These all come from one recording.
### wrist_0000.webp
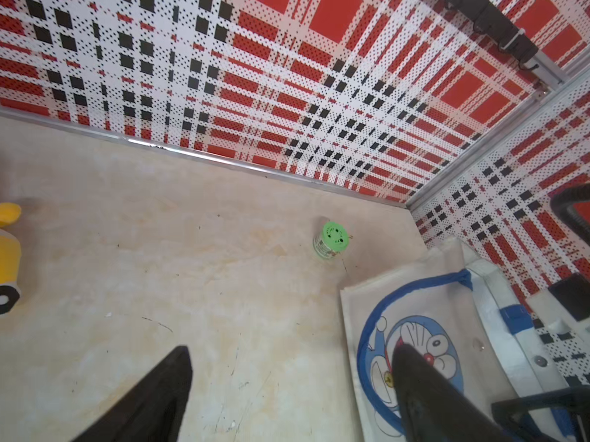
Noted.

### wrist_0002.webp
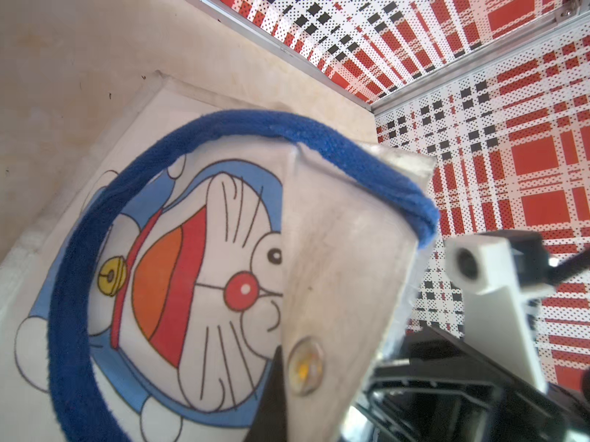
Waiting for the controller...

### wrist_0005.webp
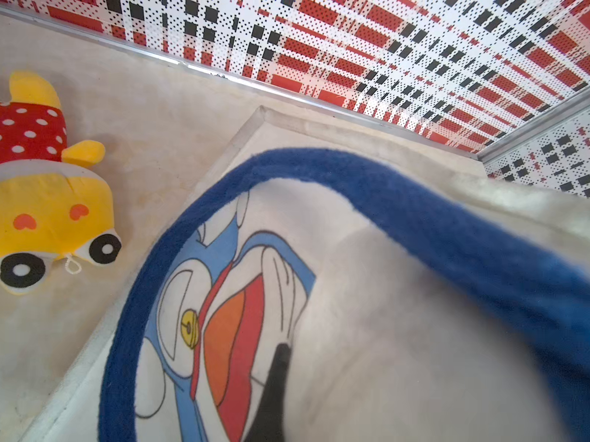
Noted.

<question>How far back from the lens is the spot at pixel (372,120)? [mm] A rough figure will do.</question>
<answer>627 mm.</answer>
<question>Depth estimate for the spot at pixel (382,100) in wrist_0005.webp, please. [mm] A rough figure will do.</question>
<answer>614 mm.</answer>
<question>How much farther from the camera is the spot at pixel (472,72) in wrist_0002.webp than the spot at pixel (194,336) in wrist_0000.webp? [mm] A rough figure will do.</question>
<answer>269 mm.</answer>
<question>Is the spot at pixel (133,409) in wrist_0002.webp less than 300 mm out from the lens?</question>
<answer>Yep.</answer>
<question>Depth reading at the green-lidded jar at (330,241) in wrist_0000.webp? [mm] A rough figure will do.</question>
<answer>551 mm.</answer>
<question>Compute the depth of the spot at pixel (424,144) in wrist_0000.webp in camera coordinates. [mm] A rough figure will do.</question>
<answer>712 mm.</answer>
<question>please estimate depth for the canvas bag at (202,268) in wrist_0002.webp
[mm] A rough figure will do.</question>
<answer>137 mm.</answer>
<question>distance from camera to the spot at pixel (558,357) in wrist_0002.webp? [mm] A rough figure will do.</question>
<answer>566 mm.</answer>
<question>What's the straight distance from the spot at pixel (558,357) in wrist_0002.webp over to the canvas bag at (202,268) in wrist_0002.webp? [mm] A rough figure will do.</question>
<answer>813 mm.</answer>
